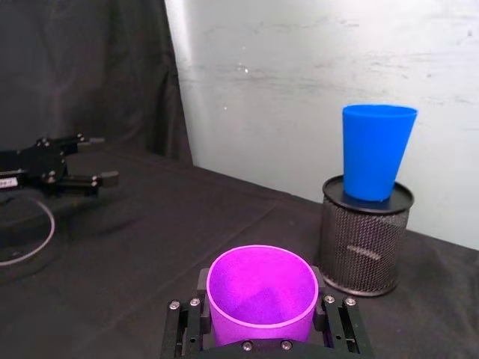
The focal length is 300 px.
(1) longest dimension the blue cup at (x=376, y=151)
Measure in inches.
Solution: 3.8 inches
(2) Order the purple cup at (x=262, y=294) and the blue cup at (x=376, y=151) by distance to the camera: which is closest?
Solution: the purple cup
